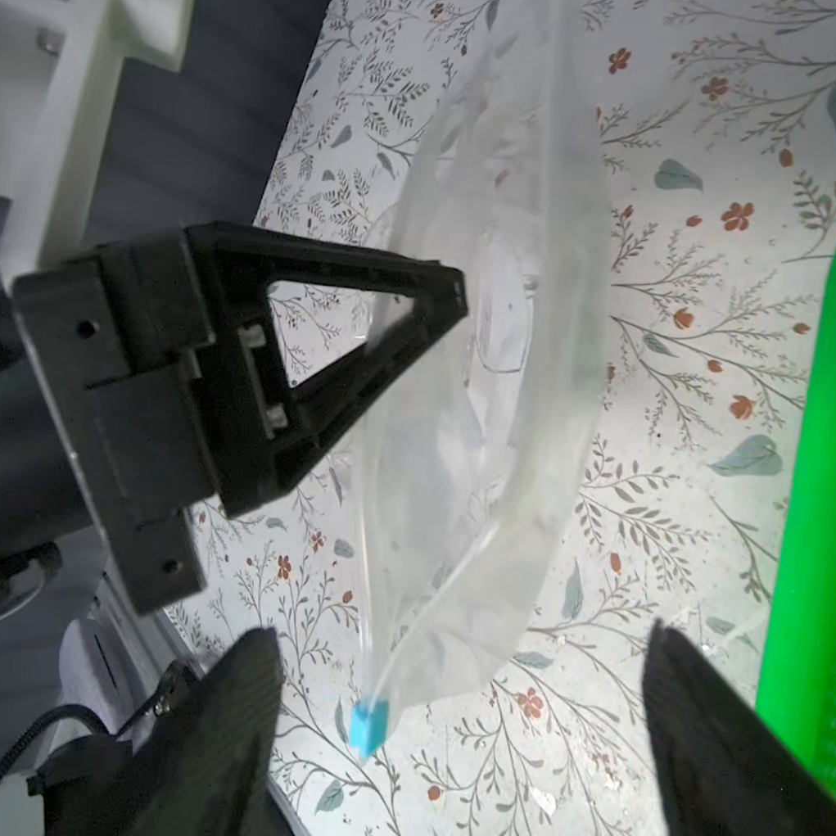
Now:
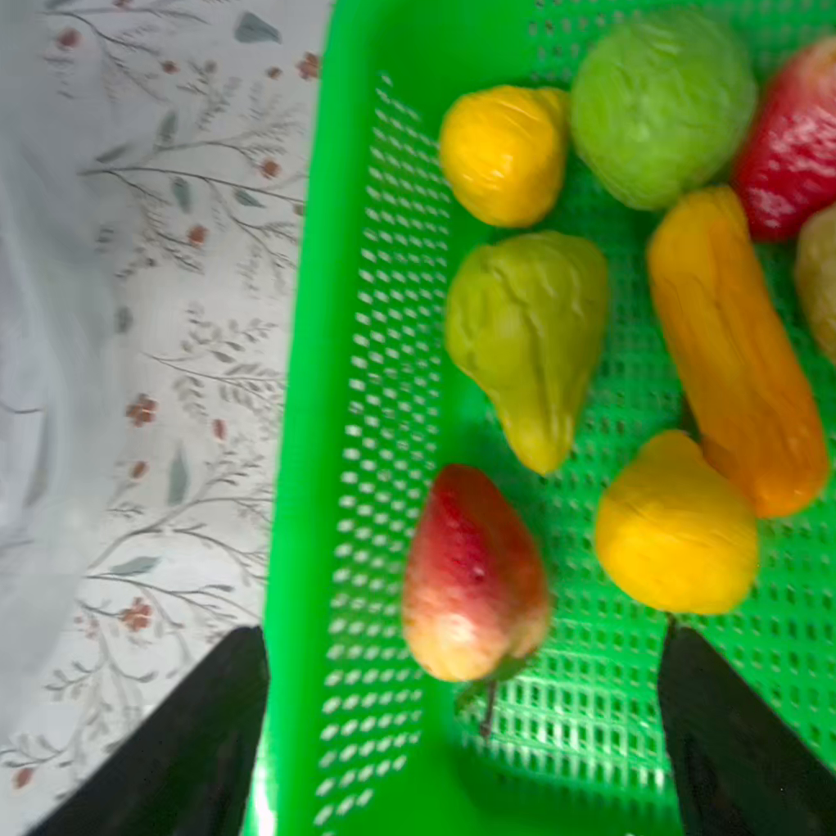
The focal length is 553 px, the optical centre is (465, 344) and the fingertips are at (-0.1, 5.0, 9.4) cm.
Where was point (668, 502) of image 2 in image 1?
out of view
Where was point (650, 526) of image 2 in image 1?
out of view
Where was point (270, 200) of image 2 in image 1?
[681, 350]
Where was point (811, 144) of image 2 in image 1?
out of view
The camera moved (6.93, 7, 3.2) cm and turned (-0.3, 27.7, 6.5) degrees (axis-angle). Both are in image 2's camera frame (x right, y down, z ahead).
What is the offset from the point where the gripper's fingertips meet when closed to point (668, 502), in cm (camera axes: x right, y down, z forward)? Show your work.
In image 1: out of view, so can't triangulate
Depth by eye ≈ 18.6 cm
Right of the camera ≈ 6.9 cm
Down from the camera ≈ 5.0 cm
From the fingertips = (right, down, depth) - fingertips = (6.9, 5.0, 18.6) - (-0.1, 5.0, 9.4) = (7.0, 0.0, 9.2) cm
Between the fingers? no
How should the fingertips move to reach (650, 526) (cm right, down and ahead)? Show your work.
In image 1: out of view, so can't triangulate
Depth by eye ≈ 18.5 cm
Right of the camera ≈ 6.2 cm
Down from the camera ≈ 5.7 cm
From the fingertips = (right, down, depth) - fingertips = (6.2, 5.7, 18.5) - (-0.1, 5.0, 9.4) = (6.3, 0.7, 9.1) cm
Between the fingers? no
